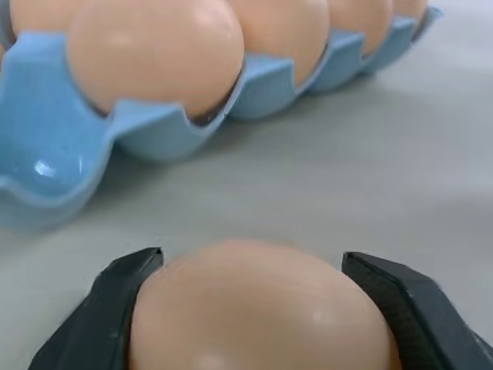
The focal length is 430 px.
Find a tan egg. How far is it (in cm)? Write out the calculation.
Pixel: (156, 38)
Edges: (68, 45), (243, 45)
Size in the image = 243 - 68 = 175 px
True size: about 5.0 cm
Depth = focal length * true size / size in the image = 430 * 5.0 / 175 = 12.3 cm
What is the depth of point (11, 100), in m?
0.13
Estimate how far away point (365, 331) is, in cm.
6.8
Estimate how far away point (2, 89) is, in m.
0.13
